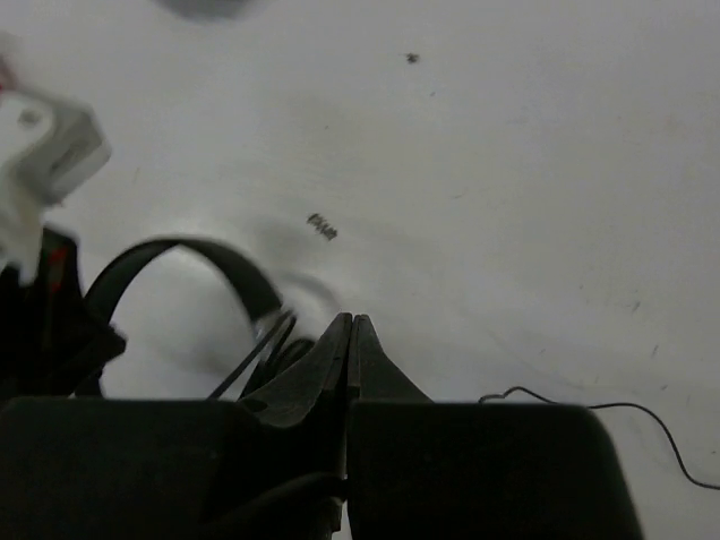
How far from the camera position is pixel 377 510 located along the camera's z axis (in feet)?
0.10

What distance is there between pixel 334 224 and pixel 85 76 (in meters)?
0.27

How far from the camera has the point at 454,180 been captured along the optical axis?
1.216 feet

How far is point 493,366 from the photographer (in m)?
0.35

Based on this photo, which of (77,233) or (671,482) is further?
(77,233)

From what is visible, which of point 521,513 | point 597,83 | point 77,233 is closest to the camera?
point 521,513

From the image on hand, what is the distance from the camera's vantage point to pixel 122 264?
0.25m

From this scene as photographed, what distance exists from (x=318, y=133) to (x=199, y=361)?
219mm

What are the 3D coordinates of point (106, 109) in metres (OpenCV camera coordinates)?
(-0.230, -0.146, 0.404)

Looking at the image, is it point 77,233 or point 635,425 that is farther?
point 77,233

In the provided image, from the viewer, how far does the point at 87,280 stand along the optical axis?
1.277 feet

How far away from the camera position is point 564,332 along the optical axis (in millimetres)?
350

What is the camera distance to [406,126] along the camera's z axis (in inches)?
14.93

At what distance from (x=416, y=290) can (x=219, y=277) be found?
166mm

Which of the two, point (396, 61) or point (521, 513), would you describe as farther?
point (396, 61)

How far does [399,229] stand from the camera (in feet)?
1.22

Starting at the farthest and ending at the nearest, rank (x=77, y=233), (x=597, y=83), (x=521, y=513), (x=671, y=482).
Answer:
(x=77, y=233) > (x=597, y=83) > (x=671, y=482) > (x=521, y=513)

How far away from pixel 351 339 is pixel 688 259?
13.89 inches

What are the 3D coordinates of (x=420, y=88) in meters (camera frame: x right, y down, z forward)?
(0.053, -0.157, 0.382)

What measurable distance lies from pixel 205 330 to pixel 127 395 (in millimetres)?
86

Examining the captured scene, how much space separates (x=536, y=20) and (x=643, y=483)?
39.0 cm

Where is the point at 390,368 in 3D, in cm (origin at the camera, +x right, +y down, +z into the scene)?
(0.6, 2.1, 9.6)

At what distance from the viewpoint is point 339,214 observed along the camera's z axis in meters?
0.38
